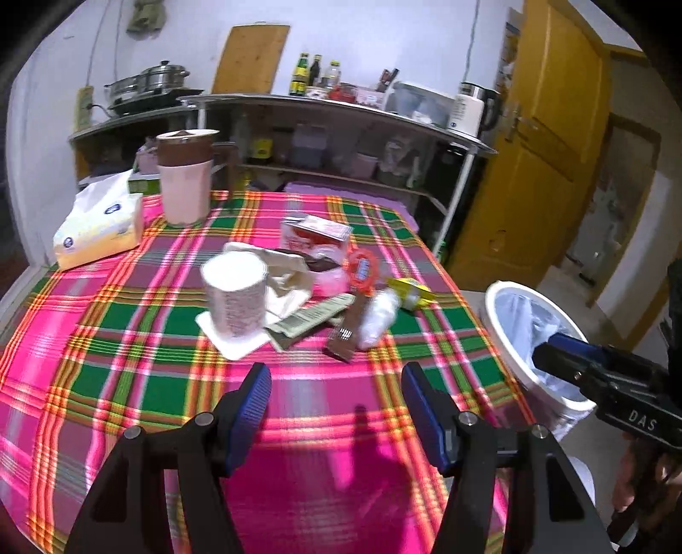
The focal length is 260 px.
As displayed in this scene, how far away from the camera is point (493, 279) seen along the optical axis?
1.271 metres

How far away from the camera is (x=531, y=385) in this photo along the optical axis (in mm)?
210

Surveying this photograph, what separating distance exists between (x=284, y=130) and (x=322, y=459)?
1.259m

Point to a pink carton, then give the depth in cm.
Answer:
(316, 237), 26.9 cm

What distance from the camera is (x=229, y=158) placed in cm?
31.1

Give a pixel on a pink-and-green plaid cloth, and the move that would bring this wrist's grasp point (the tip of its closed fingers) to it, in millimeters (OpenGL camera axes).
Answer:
(128, 341), offset (-182, -3, -41)

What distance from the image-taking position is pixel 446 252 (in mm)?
1188

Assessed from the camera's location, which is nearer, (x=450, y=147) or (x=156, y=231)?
(x=156, y=231)

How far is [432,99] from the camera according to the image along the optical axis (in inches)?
33.10

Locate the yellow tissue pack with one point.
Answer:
[100, 228]

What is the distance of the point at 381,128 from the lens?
43.58 inches

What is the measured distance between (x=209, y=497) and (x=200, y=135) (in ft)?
1.195

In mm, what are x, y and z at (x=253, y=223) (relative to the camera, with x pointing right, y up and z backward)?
(-125, 110, -363)

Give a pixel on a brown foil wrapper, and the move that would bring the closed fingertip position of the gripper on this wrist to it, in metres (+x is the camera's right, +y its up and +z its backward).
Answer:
(343, 341), offset (0.005, 0.000, -0.079)

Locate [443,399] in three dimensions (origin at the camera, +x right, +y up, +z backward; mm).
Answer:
(37, -36, -83)

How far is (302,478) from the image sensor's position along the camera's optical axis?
0.433 ft

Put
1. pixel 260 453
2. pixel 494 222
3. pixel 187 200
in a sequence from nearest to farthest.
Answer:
pixel 260 453 → pixel 187 200 → pixel 494 222

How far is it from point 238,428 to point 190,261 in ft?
0.828

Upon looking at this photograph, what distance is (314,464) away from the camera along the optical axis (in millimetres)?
141

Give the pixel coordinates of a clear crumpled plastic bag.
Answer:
(377, 318)

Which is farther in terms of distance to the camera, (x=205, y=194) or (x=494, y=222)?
(x=494, y=222)

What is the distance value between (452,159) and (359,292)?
1250mm

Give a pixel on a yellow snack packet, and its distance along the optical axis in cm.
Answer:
(411, 292), 25.4 cm
